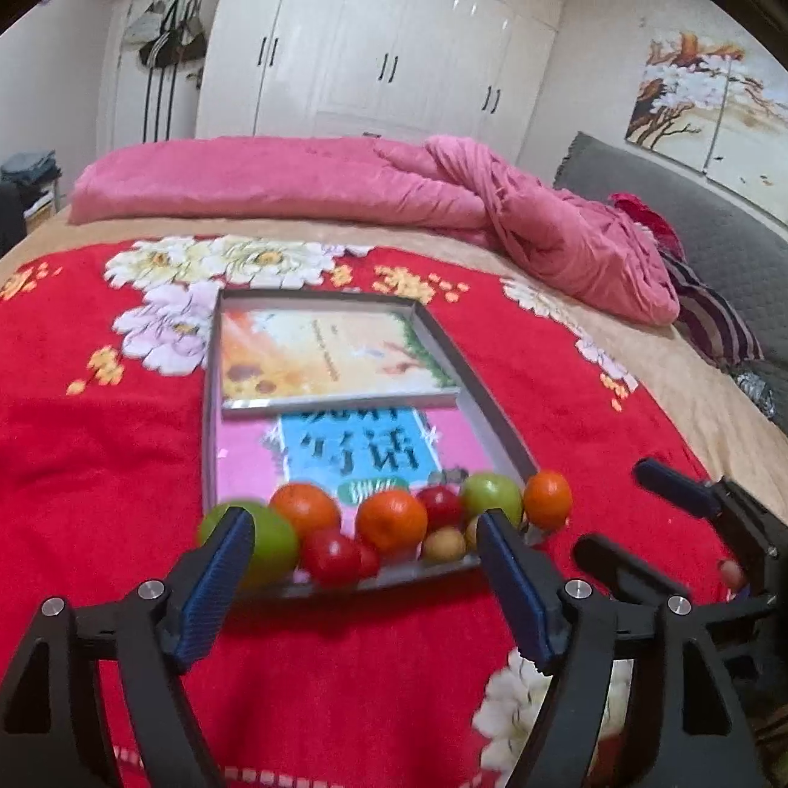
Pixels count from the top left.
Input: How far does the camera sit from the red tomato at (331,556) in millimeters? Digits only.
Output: 160
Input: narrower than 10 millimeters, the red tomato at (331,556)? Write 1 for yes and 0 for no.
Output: 0
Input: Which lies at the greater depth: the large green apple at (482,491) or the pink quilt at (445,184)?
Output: pink quilt
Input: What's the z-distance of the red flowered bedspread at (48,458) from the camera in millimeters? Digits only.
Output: 193
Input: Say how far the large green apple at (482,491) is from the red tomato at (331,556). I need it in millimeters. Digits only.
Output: 111
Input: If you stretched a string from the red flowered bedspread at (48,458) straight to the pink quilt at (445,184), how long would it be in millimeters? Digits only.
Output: 874
